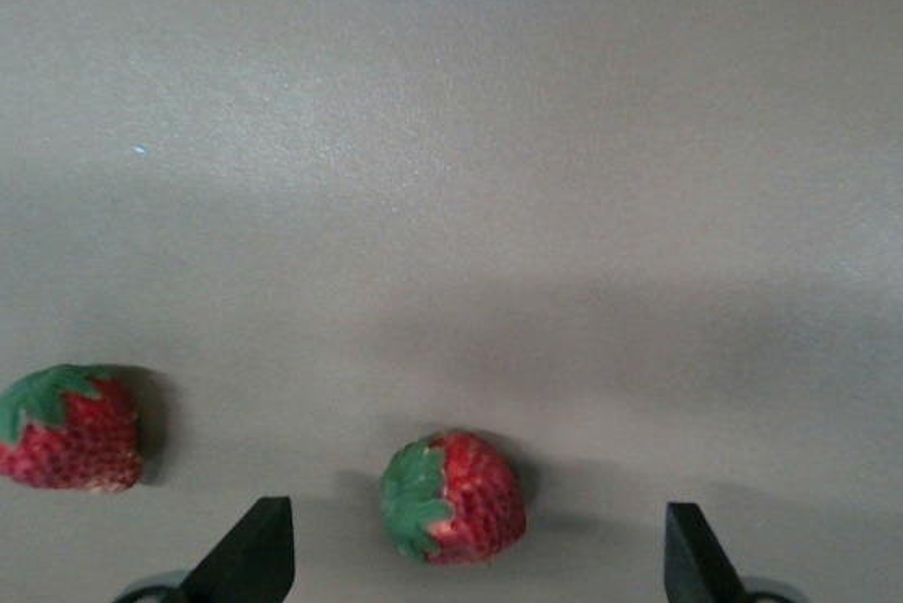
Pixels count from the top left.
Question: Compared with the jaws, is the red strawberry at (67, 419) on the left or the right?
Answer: left

